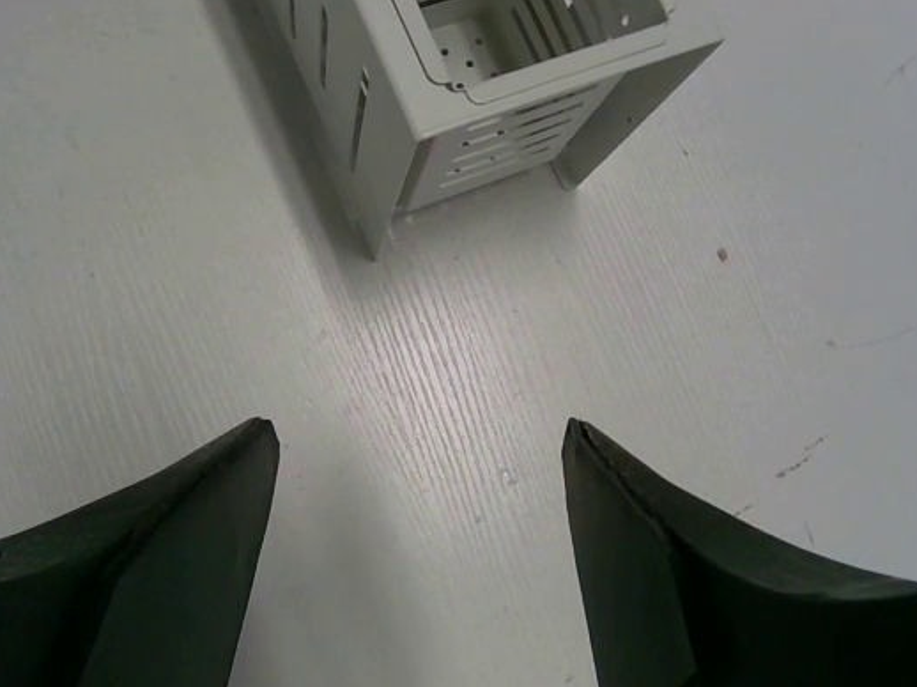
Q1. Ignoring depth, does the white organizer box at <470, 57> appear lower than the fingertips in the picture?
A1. no

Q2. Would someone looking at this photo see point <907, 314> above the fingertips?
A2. yes

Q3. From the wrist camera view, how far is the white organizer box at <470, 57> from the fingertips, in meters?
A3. 0.222 meters

